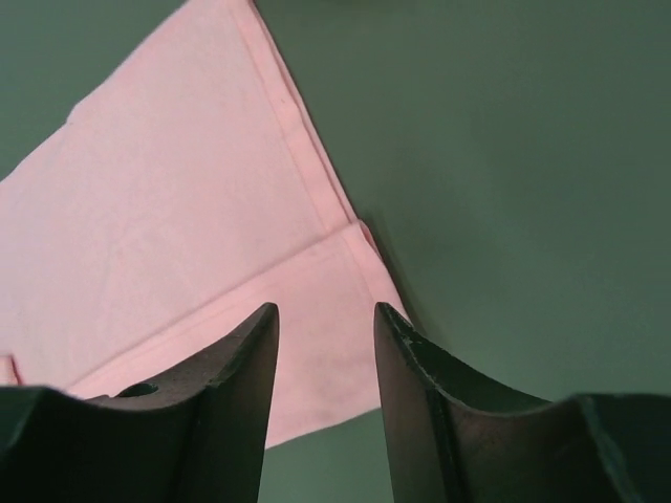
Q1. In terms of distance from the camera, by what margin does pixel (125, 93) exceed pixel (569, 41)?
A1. 0.125 metres

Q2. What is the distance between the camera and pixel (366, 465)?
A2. 0.270 metres

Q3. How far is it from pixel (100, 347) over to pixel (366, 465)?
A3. 0.253 metres

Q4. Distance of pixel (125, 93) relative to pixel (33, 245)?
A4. 0.179 metres

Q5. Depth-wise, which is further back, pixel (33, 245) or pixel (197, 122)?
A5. pixel (33, 245)

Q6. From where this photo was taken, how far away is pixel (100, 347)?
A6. 0.361 metres

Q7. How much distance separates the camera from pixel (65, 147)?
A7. 0.373 metres

